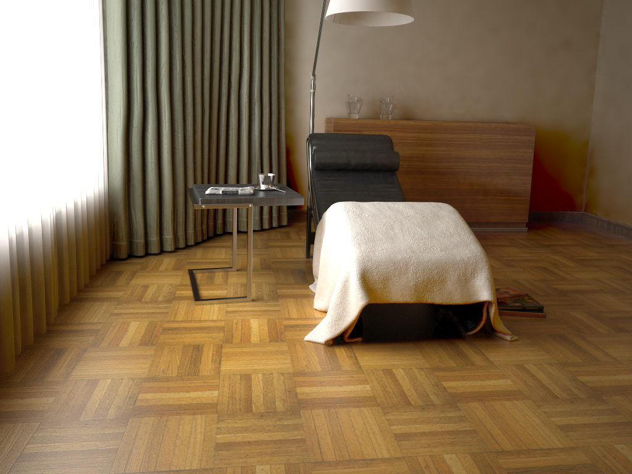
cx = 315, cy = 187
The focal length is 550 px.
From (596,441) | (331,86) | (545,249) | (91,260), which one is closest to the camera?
(596,441)

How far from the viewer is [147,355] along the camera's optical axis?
2081 mm

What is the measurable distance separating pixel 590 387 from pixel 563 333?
0.50 meters

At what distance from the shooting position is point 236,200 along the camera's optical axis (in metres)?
2.64

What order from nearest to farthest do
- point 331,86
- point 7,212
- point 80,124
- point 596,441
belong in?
point 596,441, point 7,212, point 80,124, point 331,86

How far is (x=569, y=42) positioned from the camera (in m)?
4.83

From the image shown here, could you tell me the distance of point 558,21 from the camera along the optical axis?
479 cm

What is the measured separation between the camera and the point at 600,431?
1664 mm

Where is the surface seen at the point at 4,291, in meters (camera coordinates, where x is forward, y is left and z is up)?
(1.80, 1.03, -0.34)

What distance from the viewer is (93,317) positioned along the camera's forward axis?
8.01ft

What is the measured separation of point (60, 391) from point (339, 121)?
2.87 m

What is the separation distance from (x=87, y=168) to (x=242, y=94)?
1.49 meters

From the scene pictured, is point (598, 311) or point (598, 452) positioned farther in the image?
point (598, 311)

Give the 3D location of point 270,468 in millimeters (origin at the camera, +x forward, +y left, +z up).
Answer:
(1446, 120, -745)

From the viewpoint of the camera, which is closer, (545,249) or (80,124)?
(80,124)

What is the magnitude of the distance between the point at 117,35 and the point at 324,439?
99.7 inches

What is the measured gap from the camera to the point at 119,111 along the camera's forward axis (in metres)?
3.21

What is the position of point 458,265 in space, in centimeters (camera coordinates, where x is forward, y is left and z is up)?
(226, -59, -32)

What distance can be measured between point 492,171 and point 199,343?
304 centimetres

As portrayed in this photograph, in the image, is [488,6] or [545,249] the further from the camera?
[488,6]

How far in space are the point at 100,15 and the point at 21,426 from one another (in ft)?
7.28

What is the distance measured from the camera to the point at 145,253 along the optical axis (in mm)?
3540

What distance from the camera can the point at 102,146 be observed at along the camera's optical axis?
304cm
